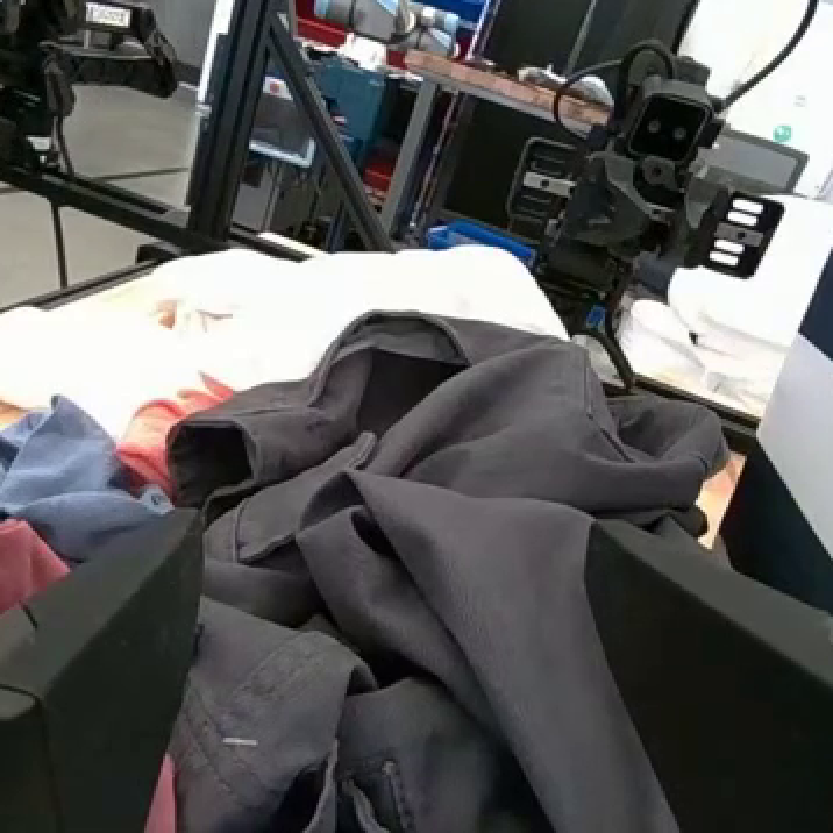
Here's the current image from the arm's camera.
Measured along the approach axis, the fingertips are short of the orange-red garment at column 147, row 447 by 0.237 meters.
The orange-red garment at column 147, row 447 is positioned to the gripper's left.
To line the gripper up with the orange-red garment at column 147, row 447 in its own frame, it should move 0.098 meters to the left and 0.084 meters down.
